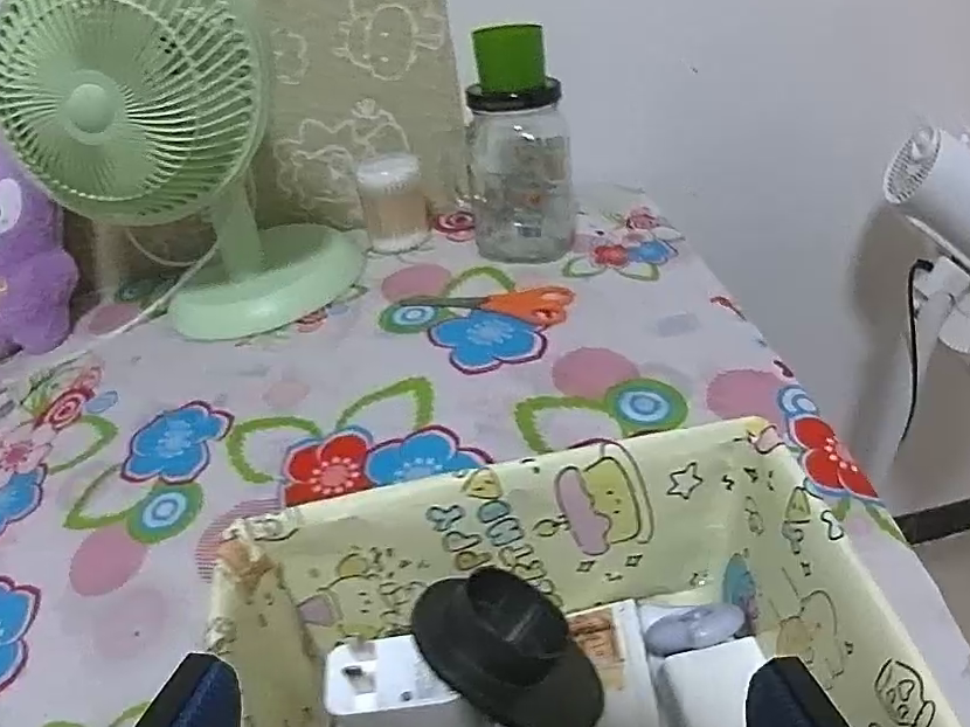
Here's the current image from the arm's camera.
In standard image coordinates, where y grows downward, which of the black round disc-shaped cap @ (486, 632) or the green cap @ (506, 53) has the smaller y value?
The green cap
If the camera image is displayed rotated a half-turn, which side, right or left, would the purple plush rabbit @ (13, 263) be on relative to the green cap @ (506, 53)?
Right
If a pan meant to centre the light green desk fan @ (130, 47) went the wrong way, which edge of the view would the light green desk fan @ (130, 47) drift toward, left or right?
Left
Which direction, right or left, must x grow across the image so that the purple plush rabbit @ (13, 263) gets a larger x than the green cap @ (506, 53)?
Left
If I tell you to grab whichever is farther left in the image, which do you take, the light green desk fan @ (130, 47) or the black round disc-shaped cap @ (486, 632)?
The light green desk fan
